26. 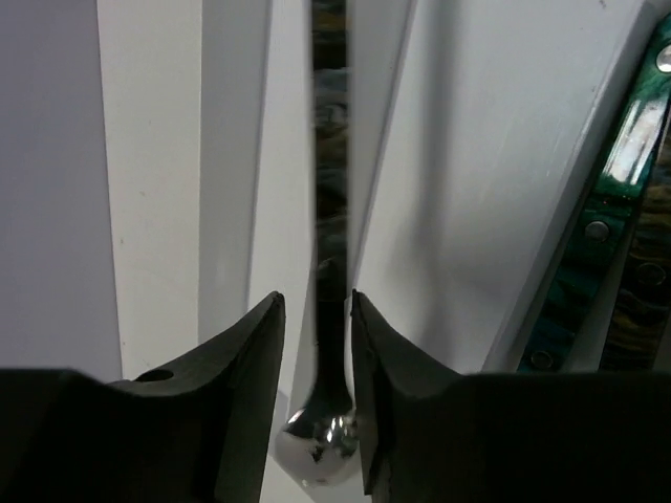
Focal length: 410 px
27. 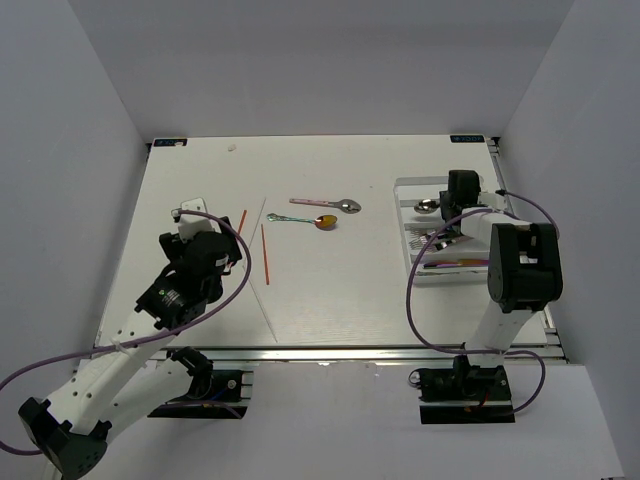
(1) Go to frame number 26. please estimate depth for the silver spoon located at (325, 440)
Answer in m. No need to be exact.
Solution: 0.14
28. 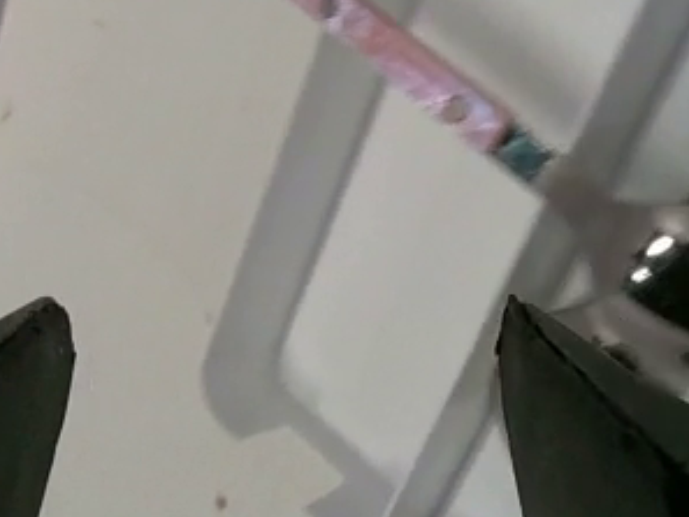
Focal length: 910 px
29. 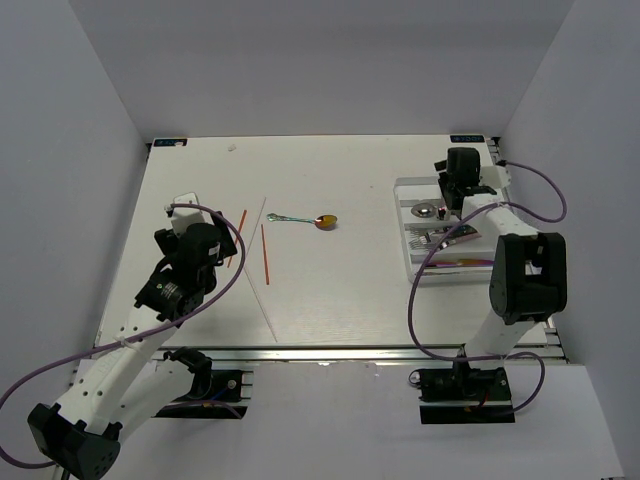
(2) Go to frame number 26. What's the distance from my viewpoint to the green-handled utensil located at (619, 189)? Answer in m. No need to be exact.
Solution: 0.11
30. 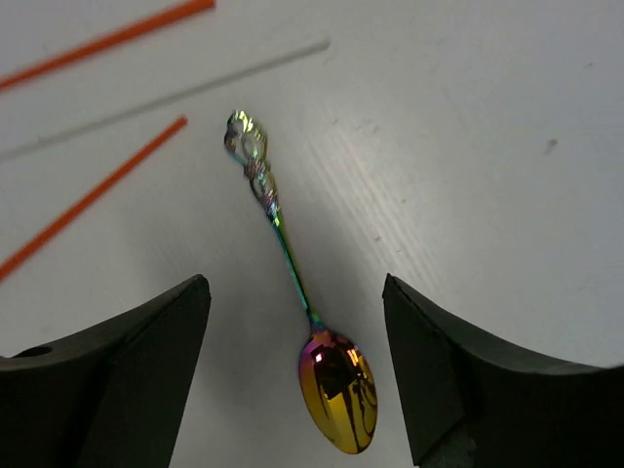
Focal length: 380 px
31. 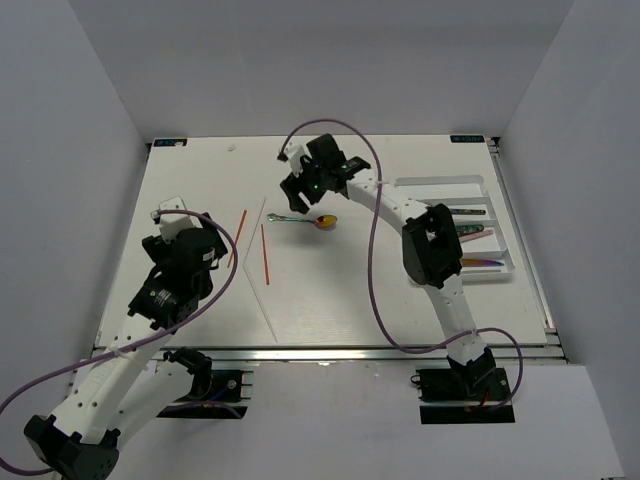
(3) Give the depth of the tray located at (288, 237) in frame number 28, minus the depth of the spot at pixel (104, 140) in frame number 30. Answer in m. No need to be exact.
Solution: 0.06
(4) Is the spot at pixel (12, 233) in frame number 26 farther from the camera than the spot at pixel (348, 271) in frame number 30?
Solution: Yes.
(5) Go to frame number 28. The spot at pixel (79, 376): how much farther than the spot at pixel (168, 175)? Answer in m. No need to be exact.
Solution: 0.06
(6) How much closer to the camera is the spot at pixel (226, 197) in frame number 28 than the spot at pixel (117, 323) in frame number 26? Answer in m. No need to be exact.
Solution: 0.12
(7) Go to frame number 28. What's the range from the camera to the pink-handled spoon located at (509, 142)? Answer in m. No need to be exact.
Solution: 0.23
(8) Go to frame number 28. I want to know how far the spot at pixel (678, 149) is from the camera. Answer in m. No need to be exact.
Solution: 0.23
